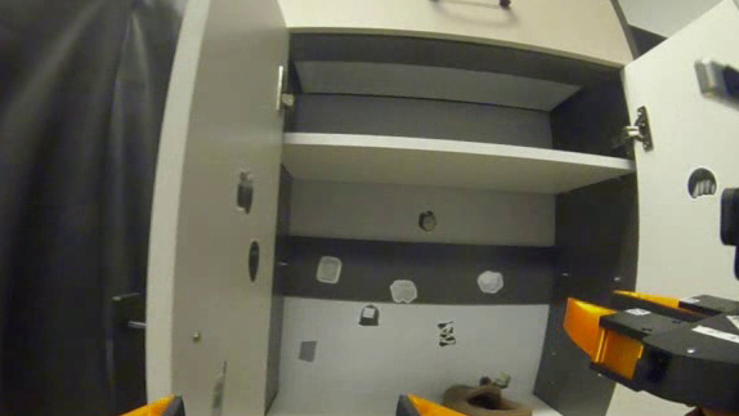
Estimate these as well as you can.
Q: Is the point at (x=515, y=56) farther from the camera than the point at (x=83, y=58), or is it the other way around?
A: The point at (x=83, y=58).
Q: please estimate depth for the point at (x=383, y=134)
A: 29.7in.
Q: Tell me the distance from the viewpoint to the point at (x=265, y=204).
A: 16.7in.
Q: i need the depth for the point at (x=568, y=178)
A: 22.9in.
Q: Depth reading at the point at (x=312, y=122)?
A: 29.6in.
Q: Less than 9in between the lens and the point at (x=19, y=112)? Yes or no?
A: No.
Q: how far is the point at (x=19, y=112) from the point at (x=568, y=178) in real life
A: 35.4in.
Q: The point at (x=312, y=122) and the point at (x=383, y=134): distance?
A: 5.3in.
